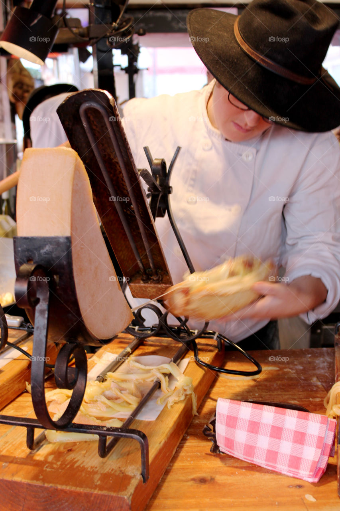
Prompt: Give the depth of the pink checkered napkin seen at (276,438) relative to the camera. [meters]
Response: Approx. 1.037 m.

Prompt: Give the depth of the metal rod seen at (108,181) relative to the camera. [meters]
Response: Approx. 1.040 m.

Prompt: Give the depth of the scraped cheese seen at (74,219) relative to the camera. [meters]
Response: Approx. 0.955 m.

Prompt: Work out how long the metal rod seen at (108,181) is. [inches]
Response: Approx. 10.8 in.

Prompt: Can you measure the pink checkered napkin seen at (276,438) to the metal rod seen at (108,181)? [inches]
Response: Approx. 18.4 in.

